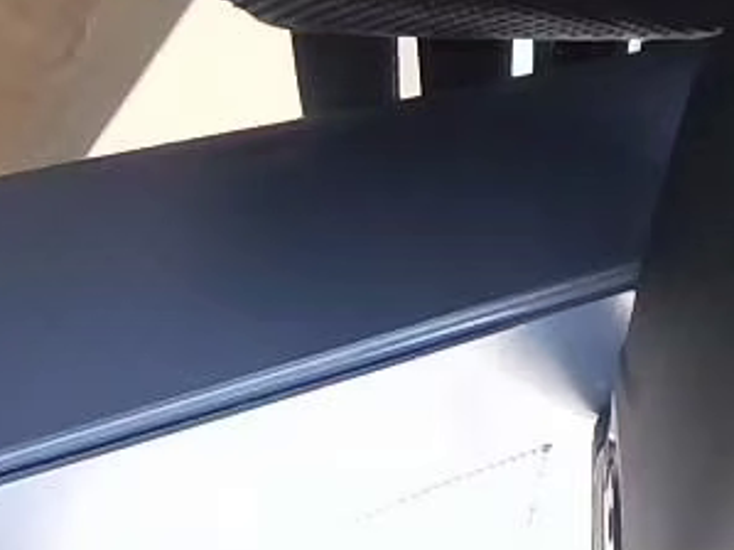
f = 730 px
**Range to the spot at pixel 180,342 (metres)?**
It's 0.096 metres away.

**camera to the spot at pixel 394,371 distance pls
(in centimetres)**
Looks like 9.2 centimetres.

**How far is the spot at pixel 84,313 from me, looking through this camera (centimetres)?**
The depth is 10.0 centimetres.

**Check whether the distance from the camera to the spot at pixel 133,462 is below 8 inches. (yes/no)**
Yes

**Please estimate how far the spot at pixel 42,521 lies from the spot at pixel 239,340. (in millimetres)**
About 33 millimetres.

